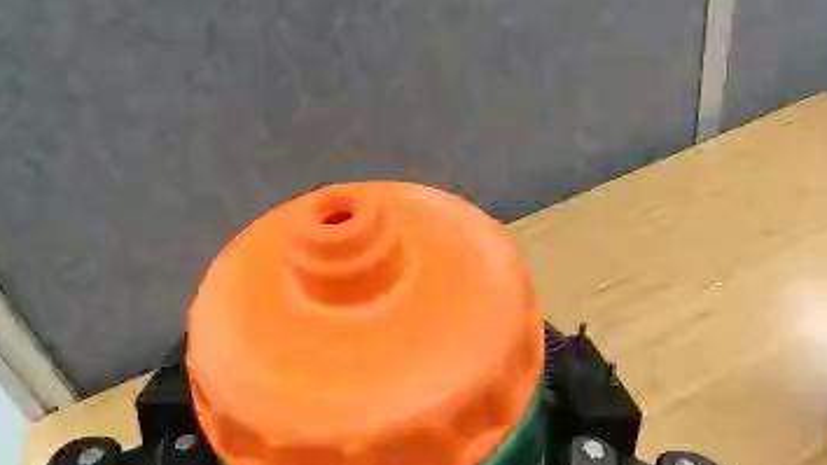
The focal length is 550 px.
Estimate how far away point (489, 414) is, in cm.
8.9
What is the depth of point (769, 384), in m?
0.428
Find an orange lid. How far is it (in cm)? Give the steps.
Location: (363, 323)
Endpoints: (190, 346), (540, 346)
Span in pixels = 540 - 190 = 350 px
Actual span ~ 6.4 cm
Depth = focal length * actual span / span in pixels = 550 * 6.4 / 350 = 10.1 cm
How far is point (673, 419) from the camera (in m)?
0.419
